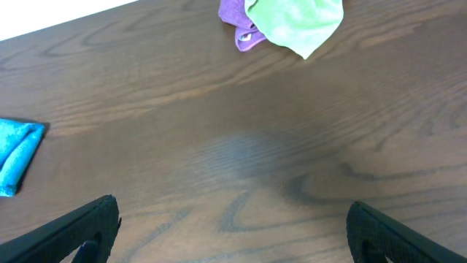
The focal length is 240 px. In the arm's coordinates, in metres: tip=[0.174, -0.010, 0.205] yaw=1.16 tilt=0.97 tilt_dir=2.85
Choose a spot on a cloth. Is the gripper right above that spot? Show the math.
Cloth: at (297, 23)
Spot straight below the gripper: (262, 251)
Gap right in the picture: about 0.086 m
Gap up in the picture: about 0.359 m
Picture right, in the arm's axes = (cos(yaw), sin(yaw)) = (cos(1.16), sin(1.16)) = (0.399, 0.917)
Picture up, in the arm's axes = (-sin(yaw), cos(yaw)) = (-0.917, 0.399)
Move = gap right * picture right + gap up * picture up = 0.086 * (0.399, 0.917) + 0.359 * (-0.917, 0.399) = (-0.295, 0.222) m
Goal = tip + move = (0.174, -0.010) + (-0.295, 0.222) = (-0.121, 0.212) m
Distance to move = sqrt((-0.295)^2 + 0.222^2) = 0.369 m
Lined up (within 0.02 m)? 0.369 >= 0.02, so no
